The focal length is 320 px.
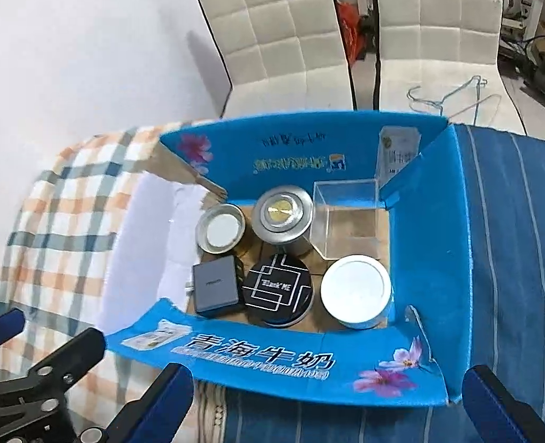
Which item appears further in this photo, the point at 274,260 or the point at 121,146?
the point at 121,146

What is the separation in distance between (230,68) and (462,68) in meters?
0.733

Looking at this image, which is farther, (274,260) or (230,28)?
(230,28)

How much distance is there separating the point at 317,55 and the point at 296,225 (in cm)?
82.2

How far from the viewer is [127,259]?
0.315m

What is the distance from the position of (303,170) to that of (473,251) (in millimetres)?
204

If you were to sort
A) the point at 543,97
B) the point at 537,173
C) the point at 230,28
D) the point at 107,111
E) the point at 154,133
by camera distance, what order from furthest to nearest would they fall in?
the point at 543,97 → the point at 230,28 → the point at 107,111 → the point at 154,133 → the point at 537,173

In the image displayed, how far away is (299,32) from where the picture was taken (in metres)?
0.862

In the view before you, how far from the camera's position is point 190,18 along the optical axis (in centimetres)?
99.0

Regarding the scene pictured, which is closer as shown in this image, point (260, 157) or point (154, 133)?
point (260, 157)

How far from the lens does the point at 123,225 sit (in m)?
0.315

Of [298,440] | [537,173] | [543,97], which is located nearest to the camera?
[298,440]

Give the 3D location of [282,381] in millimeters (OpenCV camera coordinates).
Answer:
(5, 115, 213)

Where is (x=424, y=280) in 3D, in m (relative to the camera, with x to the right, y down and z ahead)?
(0.129, 0.048, 0.249)

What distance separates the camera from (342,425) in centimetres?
26.2

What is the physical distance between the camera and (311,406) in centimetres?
27.5

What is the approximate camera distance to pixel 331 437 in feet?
0.847

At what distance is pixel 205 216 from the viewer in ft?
1.213

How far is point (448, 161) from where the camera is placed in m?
0.233

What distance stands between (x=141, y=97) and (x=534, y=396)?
3.538 feet

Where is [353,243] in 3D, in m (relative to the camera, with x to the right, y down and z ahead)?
(0.087, 0.023, 0.338)

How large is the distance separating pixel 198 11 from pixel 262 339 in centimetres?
121.0

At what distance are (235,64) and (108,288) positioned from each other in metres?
0.899
